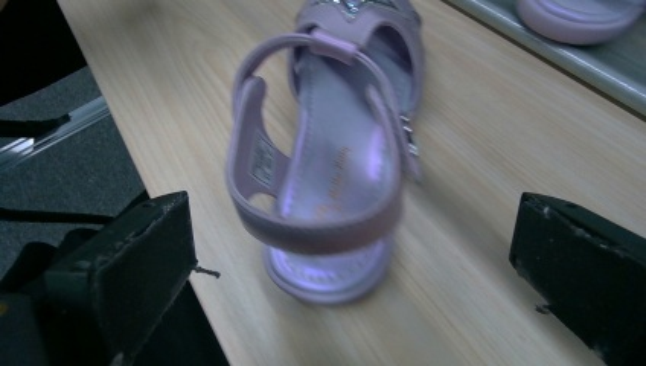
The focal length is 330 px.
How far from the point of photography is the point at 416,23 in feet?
0.54

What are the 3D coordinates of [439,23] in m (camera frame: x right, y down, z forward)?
(0.073, -0.100, 0.207)

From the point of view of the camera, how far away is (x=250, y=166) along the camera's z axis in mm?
132

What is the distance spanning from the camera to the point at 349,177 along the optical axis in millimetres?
147

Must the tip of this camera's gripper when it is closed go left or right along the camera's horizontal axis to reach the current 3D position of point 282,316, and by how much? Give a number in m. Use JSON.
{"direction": "left", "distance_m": 0.025}

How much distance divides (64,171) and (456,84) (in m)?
1.07

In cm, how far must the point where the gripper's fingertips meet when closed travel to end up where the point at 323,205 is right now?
3.6

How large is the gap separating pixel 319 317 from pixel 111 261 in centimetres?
9.4

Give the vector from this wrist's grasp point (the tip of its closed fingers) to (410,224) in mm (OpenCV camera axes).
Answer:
(31, 12, 36)

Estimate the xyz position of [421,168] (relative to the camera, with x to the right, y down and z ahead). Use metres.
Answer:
(0.048, -0.007, 0.161)

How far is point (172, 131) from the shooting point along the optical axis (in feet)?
0.62

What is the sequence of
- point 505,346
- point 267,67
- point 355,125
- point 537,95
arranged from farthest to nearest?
point 267,67 → point 537,95 → point 355,125 → point 505,346

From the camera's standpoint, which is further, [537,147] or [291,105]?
[291,105]

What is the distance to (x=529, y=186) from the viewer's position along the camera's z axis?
150 millimetres

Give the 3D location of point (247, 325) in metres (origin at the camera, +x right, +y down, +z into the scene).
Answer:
(-0.031, 0.059, 0.136)

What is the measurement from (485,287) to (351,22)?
0.12m

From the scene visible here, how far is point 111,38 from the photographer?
23.8cm

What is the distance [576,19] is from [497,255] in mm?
124

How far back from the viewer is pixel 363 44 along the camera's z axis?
0.14 metres

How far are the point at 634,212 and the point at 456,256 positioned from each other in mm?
78

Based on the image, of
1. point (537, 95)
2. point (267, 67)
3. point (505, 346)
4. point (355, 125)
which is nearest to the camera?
point (505, 346)

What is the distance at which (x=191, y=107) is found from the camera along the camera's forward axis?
0.647ft

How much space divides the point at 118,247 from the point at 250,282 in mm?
89

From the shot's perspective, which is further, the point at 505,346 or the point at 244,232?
the point at 244,232

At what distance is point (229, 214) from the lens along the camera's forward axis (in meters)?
0.16

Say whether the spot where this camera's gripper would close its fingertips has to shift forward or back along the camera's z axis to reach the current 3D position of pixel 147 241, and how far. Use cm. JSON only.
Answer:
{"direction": "back", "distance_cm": 4.4}

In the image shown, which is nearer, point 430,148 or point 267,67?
point 430,148
